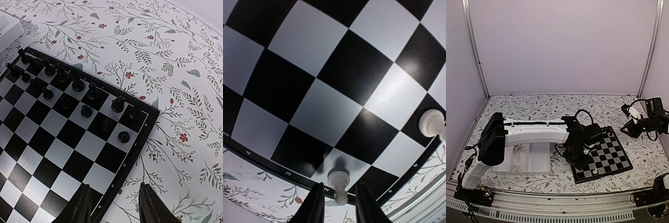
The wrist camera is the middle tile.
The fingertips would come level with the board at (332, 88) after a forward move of 20 mm.
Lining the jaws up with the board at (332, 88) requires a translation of 4 mm to the left and 61 mm up.
